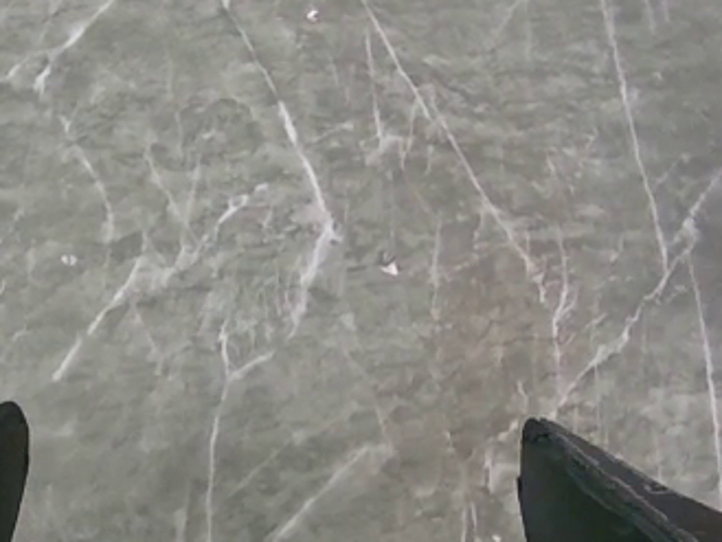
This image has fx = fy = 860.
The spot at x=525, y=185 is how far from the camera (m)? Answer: Approximately 0.568m
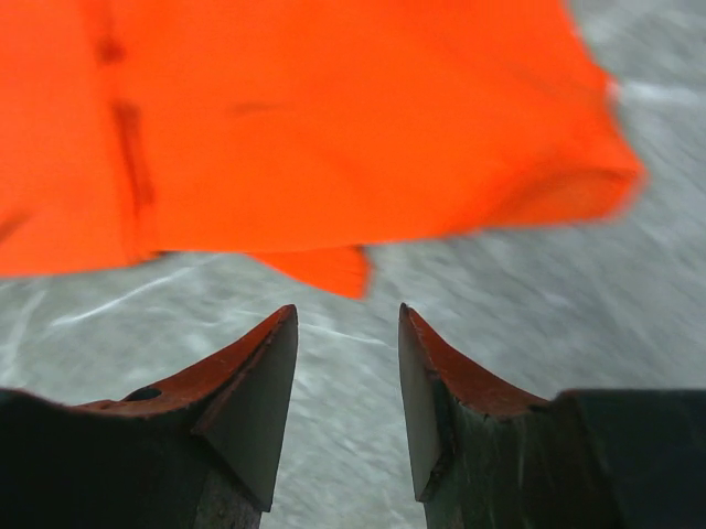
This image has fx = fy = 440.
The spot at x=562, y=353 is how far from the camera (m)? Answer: Approximately 0.245m
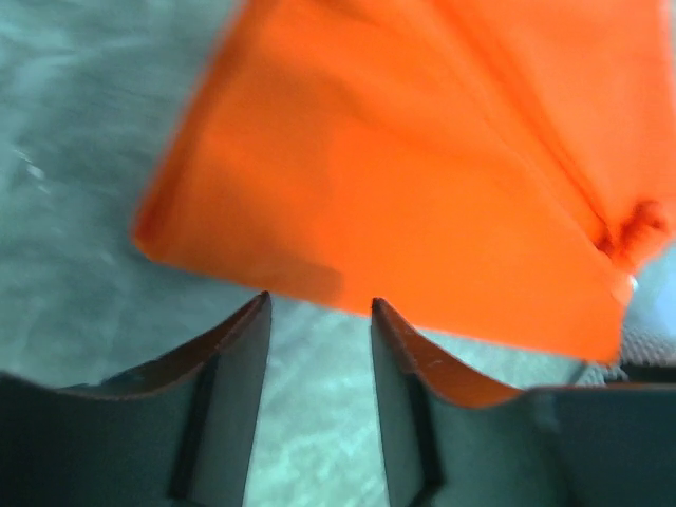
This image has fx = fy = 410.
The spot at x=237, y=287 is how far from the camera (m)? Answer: Approximately 0.157m
